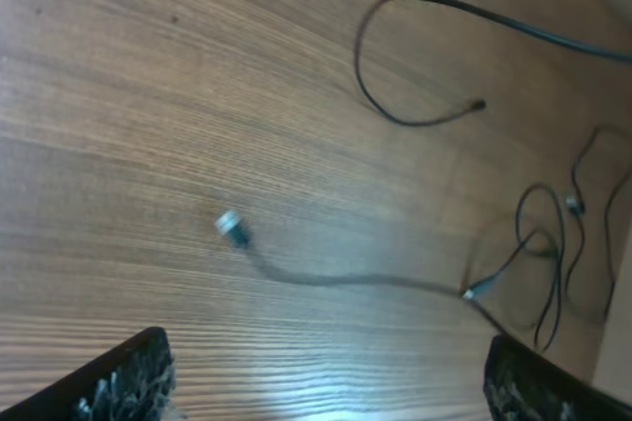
What is the separation between the fingertips and the small plug at (231,229), in cm? Leave out the unit.
Answer:
29.1
